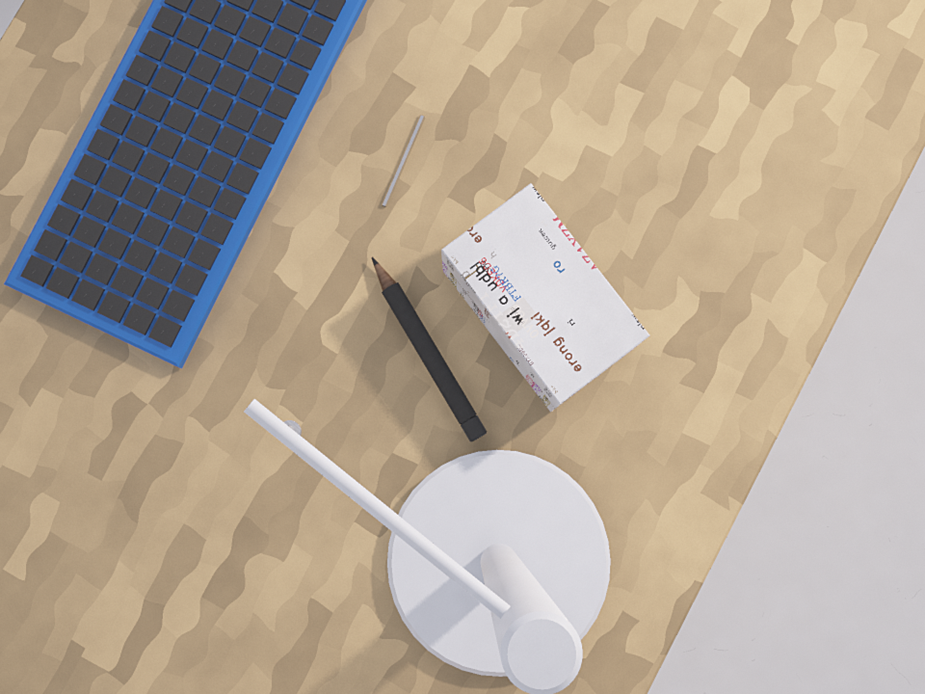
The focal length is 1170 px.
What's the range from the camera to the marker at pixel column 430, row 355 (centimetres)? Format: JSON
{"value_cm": 76.8}
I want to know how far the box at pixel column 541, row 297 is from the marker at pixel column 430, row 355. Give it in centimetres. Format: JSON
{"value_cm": 9.7}
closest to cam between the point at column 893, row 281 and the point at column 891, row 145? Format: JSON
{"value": "point at column 891, row 145"}
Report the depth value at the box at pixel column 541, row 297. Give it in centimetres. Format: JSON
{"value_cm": 71.0}
